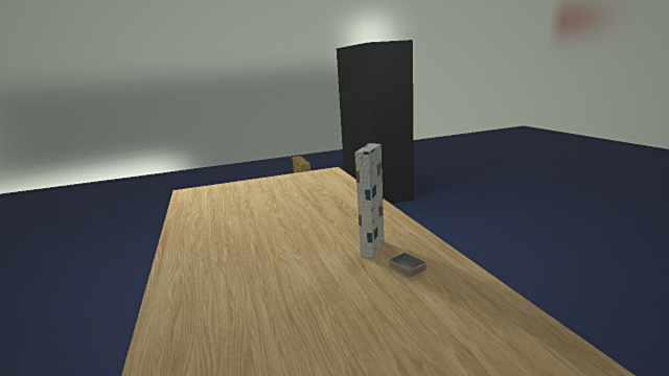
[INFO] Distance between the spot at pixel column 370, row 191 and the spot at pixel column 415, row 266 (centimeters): 19
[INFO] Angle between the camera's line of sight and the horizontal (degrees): 17
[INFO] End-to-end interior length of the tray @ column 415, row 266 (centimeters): 6
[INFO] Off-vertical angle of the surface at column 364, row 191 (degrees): 0
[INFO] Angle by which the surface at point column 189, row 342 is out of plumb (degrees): 90
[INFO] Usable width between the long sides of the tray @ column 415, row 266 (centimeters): 5
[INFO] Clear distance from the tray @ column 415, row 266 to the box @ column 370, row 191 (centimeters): 5
